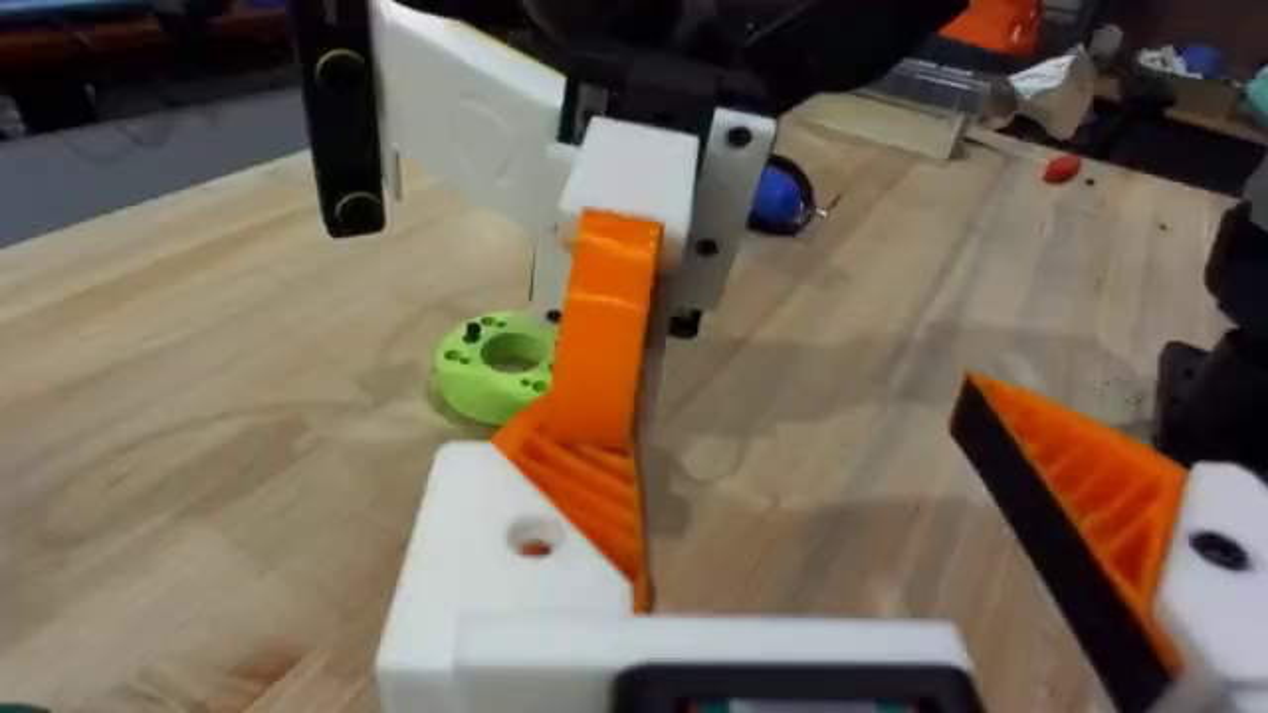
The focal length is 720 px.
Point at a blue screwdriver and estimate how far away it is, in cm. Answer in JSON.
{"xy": [779, 193], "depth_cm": 60.0}
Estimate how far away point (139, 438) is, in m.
0.38
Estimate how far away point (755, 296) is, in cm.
53.7
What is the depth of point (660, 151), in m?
0.20
